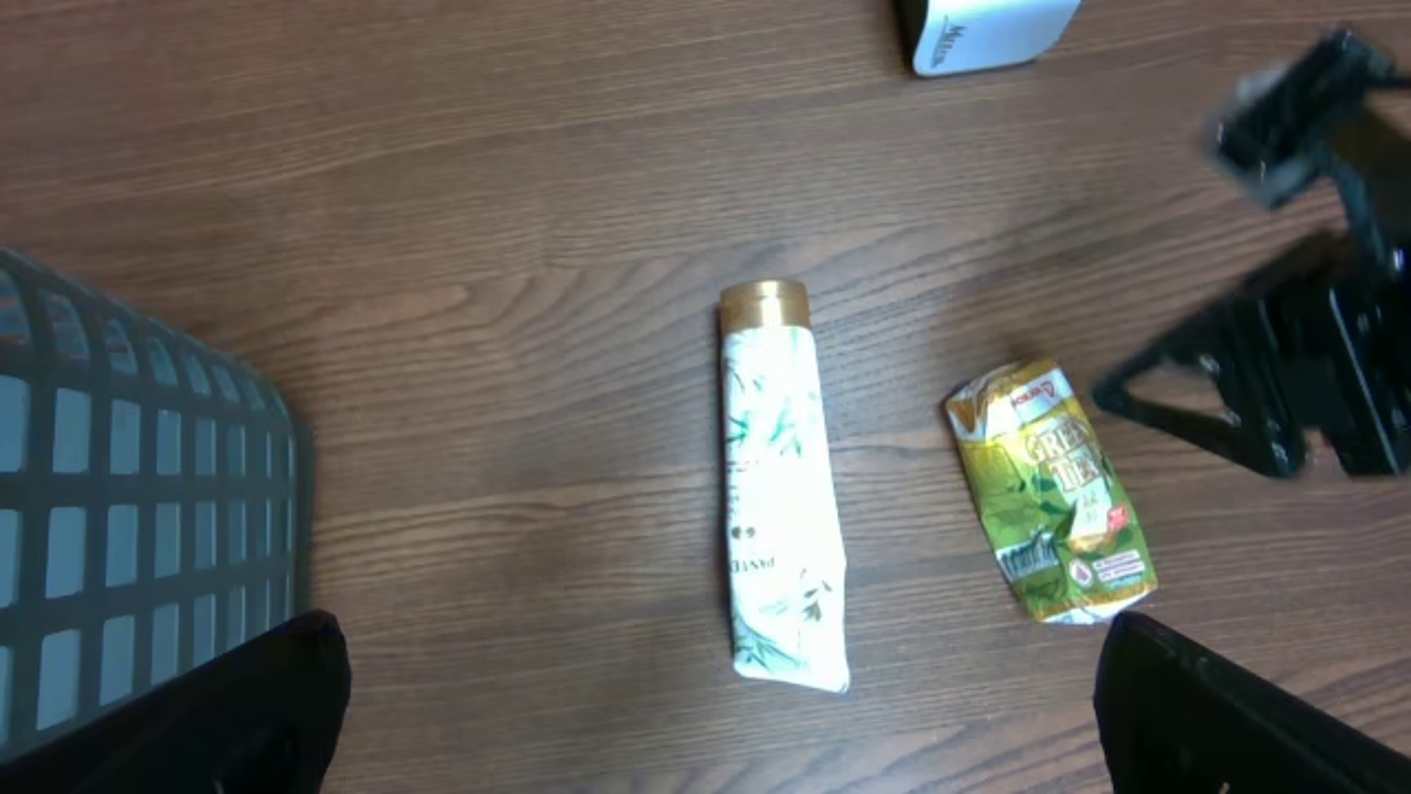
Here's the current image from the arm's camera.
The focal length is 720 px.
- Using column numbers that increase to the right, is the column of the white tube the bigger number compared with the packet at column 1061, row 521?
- No.
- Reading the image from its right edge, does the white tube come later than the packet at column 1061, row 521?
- Yes.
